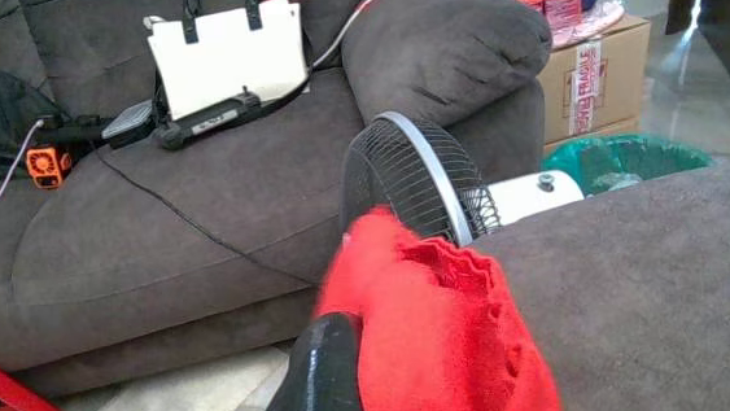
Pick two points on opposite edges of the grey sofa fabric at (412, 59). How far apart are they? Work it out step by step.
True size ≈ 26.1 cm
Edge pixels: (354, 92), (516, 3)
Size in pixels = √((516 − 354)² + (92 − 3)²) = 185 px
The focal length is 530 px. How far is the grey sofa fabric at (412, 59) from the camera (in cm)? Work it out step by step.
Distance from the camera = focal length × true size ÷ size in pixels = 530 × 26.1 ÷ 185 = 74.8 cm
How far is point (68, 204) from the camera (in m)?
0.937
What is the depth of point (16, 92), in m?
1.131
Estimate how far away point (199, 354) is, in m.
1.022
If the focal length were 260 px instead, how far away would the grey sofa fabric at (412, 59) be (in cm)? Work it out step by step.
Distance from the camera = focal length × true size ÷ size in pixels = 260 × 26.1 ÷ 185 = 36.7 cm
